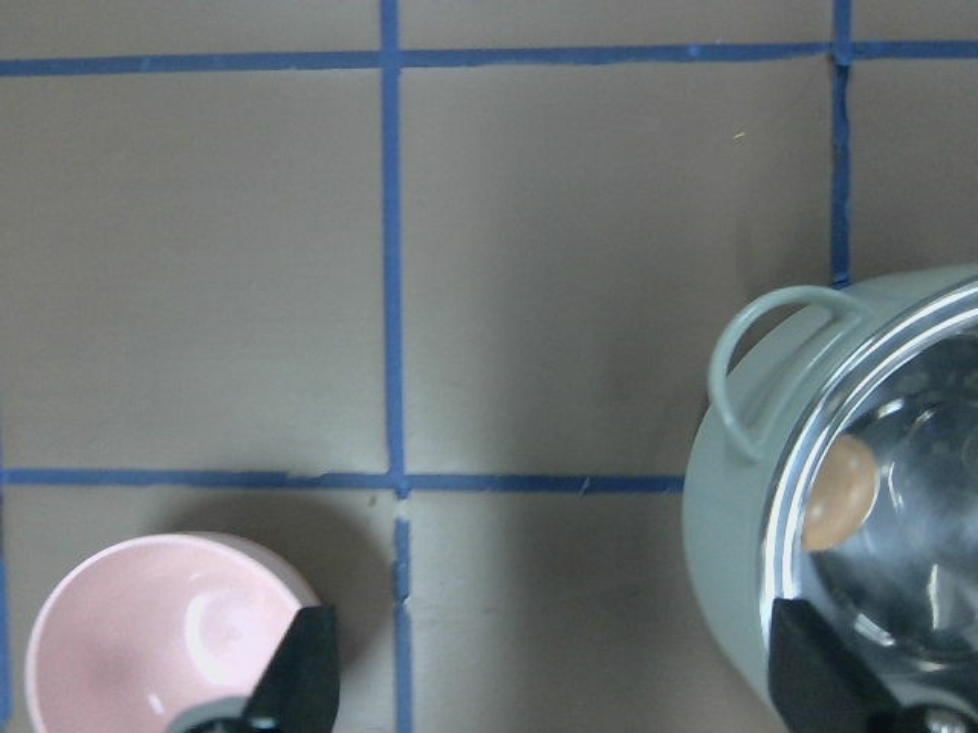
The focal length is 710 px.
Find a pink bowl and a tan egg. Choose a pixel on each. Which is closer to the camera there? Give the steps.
Pink bowl: pixel (168, 625), depth ≈ 39.3 cm
Tan egg: pixel (847, 481), depth ≈ 31.1 cm
Comparison: 31.1 < 39.3
Closer: tan egg
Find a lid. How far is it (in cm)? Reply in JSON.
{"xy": [871, 538], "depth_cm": 34.7}
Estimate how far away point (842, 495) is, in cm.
31.1
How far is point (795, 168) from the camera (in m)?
0.383
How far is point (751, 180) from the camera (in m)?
0.385
